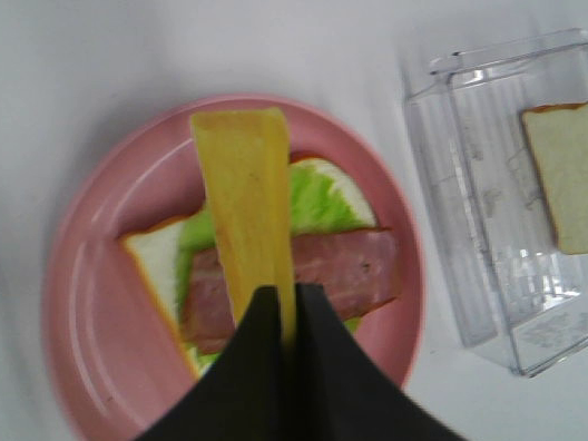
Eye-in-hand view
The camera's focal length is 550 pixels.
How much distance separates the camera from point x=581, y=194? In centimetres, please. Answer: 38.2
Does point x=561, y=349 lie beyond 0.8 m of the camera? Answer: No.
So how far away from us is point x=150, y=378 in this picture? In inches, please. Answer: 11.3
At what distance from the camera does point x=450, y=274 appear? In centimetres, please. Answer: 37.6
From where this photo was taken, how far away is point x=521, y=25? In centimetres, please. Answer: 40.9
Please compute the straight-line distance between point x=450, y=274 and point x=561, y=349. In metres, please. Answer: 0.078
